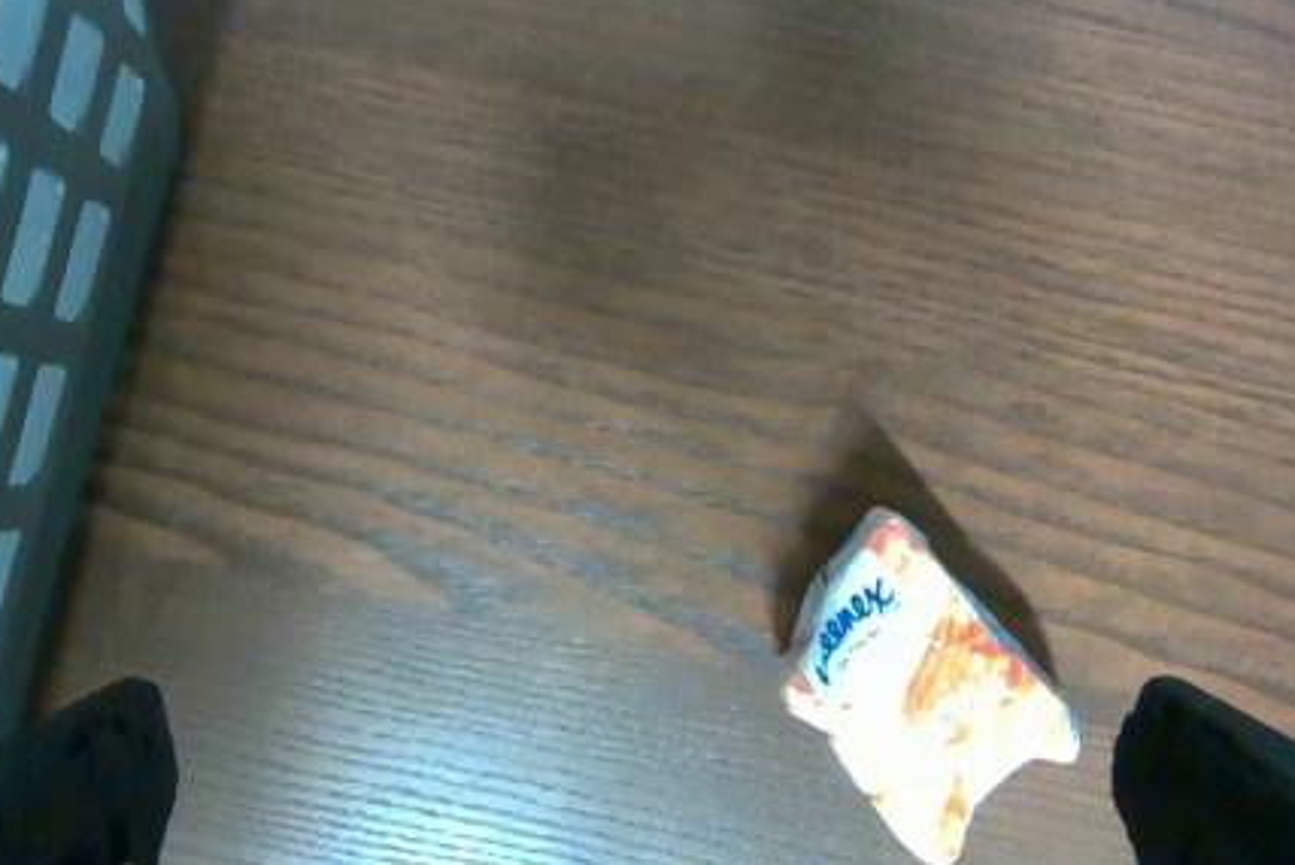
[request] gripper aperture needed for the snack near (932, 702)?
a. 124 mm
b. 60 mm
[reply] b.
